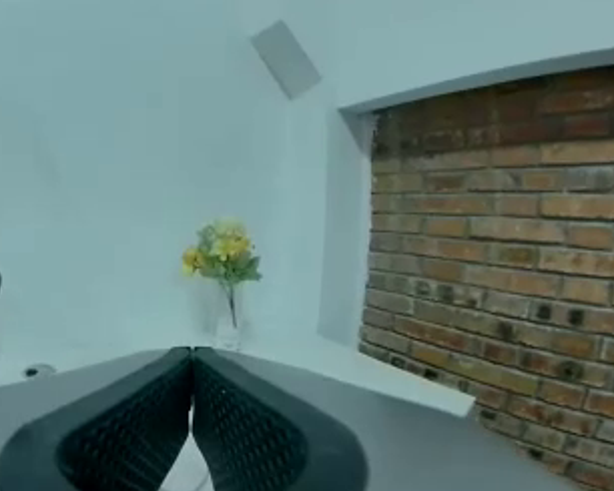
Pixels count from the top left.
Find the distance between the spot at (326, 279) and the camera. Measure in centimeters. 88.1 cm
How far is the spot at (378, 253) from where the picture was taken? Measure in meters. 0.958 m
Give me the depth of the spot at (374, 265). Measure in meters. 0.968 m
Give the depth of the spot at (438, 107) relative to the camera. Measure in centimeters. 79.0 cm
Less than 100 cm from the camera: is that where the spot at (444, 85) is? Yes
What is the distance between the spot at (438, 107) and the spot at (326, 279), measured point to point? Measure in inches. 21.8 in
